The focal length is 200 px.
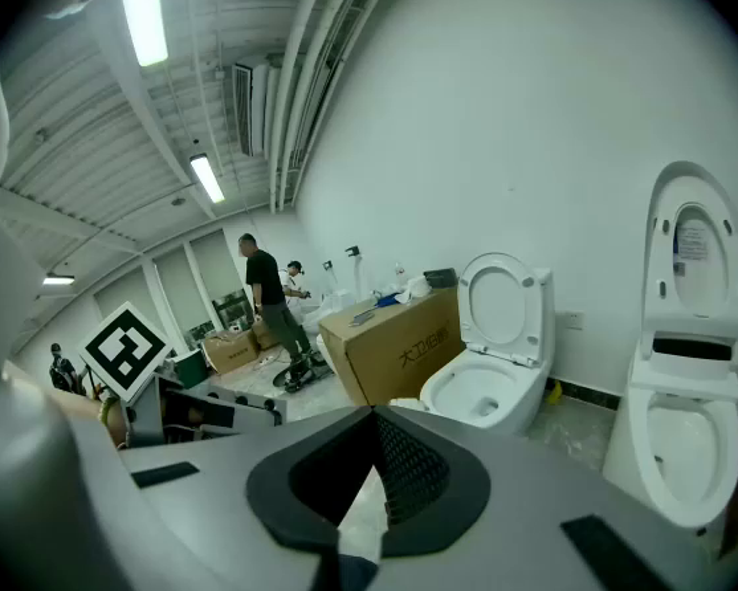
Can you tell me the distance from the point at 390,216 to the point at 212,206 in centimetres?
372.1

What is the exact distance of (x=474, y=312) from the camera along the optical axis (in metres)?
0.79

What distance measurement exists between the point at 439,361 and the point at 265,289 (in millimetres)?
1948

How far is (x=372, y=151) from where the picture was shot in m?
1.42

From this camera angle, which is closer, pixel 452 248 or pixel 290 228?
pixel 452 248

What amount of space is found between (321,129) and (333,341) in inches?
94.70

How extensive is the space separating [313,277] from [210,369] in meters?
2.75

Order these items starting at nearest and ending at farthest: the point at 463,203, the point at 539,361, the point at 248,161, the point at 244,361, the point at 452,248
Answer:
1. the point at 539,361
2. the point at 463,203
3. the point at 452,248
4. the point at 248,161
5. the point at 244,361

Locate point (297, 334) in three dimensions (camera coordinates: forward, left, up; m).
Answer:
(2.470, 0.925, -0.498)

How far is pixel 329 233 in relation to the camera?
2.84 metres

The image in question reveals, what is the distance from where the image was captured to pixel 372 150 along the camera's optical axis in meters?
1.41

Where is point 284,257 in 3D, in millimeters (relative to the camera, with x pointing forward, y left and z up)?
(4105, 1815, 823)

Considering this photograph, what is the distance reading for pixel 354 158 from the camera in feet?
5.44

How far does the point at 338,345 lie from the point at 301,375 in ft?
3.77

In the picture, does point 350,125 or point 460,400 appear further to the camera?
point 350,125

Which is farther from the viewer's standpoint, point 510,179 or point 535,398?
point 510,179

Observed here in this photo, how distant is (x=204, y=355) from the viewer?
3080 mm

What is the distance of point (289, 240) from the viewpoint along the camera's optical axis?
4145mm

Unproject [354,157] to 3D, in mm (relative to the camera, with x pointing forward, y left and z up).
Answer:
(1651, 137, 1272)

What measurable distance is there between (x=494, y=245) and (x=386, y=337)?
0.71 m

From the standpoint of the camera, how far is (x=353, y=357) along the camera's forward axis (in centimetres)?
83.3

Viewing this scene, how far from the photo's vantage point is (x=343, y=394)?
4.814 feet

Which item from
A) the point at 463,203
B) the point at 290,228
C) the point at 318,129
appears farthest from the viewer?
the point at 290,228
